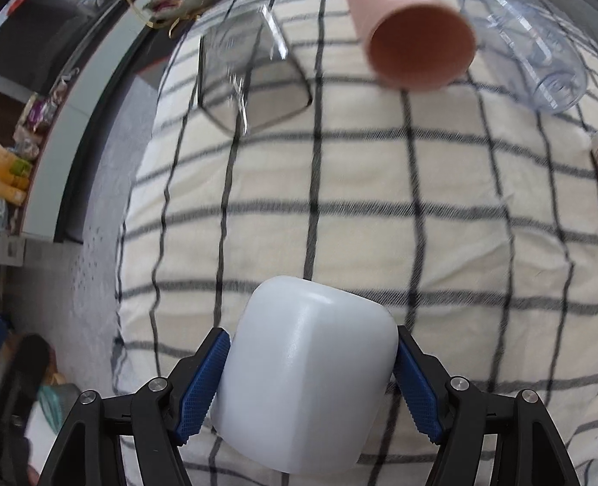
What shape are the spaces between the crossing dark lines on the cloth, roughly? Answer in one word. Rectangular
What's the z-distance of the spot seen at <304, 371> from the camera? Looks like 0.075 meters.
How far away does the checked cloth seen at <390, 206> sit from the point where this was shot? 0.141 meters, roughly.
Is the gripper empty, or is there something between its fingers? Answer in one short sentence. There is a white object between the gripper's fingers.
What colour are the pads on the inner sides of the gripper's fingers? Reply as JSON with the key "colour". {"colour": "blue"}
